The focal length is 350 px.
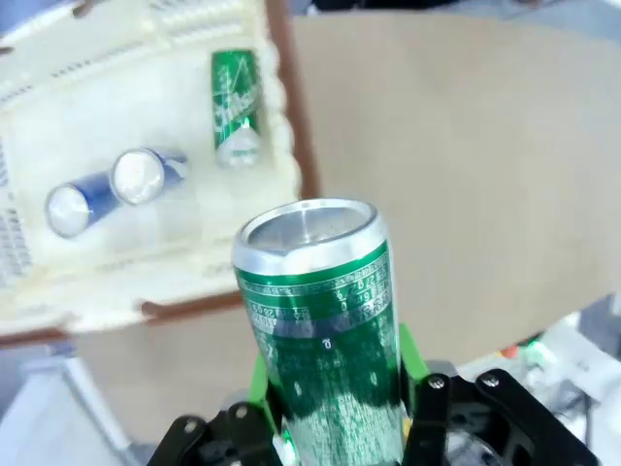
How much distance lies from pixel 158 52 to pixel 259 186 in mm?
213

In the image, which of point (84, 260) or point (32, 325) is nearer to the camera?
point (32, 325)

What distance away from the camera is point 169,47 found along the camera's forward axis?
1.156ft

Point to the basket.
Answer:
[146,146]

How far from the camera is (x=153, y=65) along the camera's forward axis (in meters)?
0.359

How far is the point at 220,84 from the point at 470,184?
0.370 m

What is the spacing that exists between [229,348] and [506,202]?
1.596 feet

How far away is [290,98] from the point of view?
21.8 cm

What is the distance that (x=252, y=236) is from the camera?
0.114m

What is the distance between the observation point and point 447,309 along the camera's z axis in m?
0.541

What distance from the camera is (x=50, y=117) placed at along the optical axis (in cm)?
34.9

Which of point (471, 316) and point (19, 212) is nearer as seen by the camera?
point (19, 212)

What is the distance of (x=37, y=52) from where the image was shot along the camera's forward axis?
8.32 inches

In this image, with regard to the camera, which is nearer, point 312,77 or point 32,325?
point 32,325

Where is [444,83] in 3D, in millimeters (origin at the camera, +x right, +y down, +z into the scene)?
(184, -216, 431)

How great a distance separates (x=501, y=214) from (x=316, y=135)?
320mm

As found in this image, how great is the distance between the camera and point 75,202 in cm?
27.0

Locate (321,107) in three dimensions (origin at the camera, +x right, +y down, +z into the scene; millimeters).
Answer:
(12, -163, 415)
